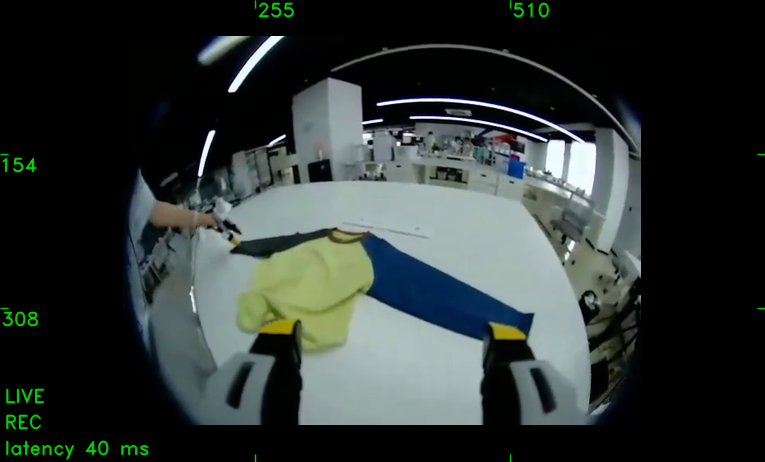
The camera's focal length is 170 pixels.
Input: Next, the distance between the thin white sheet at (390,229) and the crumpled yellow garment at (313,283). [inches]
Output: 11.2 in
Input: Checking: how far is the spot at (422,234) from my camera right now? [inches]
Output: 18.9 in
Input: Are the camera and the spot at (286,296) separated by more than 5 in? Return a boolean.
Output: true
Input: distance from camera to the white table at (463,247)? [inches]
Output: 16.6 in
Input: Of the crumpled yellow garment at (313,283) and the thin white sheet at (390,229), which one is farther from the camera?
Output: the thin white sheet
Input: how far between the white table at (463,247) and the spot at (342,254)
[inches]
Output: 12.4 in
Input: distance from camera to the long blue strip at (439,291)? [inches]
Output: 11.9 in
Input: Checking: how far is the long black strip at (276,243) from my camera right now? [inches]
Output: 18.8 in
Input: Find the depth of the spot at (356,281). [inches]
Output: 12.7 in
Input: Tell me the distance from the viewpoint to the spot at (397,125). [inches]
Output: 215.9 in
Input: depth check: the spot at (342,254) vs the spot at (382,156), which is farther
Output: the spot at (382,156)
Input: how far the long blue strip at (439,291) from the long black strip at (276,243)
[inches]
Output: 20.0 in
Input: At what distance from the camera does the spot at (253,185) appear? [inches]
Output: 163.7 in
